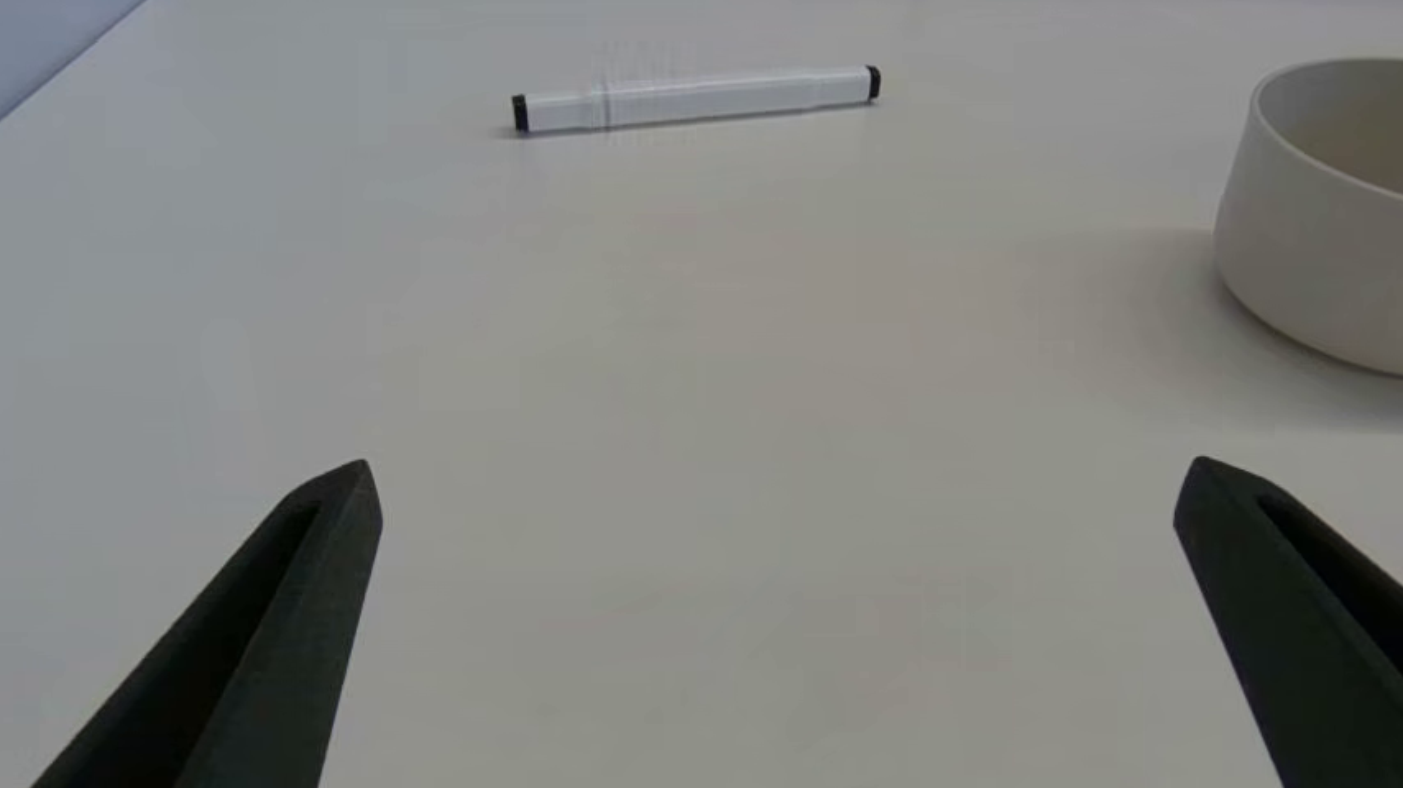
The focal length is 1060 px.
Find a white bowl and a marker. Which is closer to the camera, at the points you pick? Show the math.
White bowl: pixel (1372, 217), depth ≈ 27.2 cm
Marker: pixel (611, 105), depth ≈ 42.5 cm
Compare the depths: 27.2 < 42.5
Answer: white bowl
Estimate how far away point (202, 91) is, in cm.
46.2
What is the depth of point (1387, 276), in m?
0.279
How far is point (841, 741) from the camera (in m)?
0.211
